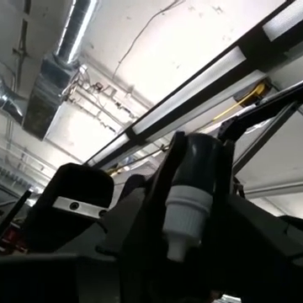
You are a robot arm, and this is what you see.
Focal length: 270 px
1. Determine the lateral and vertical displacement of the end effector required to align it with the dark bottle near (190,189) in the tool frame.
Right 0.0 cm, up 1.1 cm
